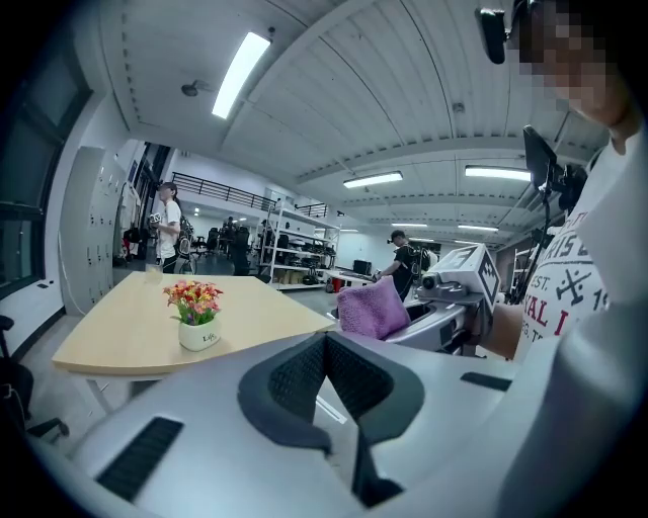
What depth would a depth sensor at the camera report for the spot at pixel <197, 297> (centimeters)?
Answer:
40.3 centimetres.
What depth would a depth sensor at the camera report for the spot at pixel <204, 314> (centimeters)?
Answer:
43.1 centimetres.
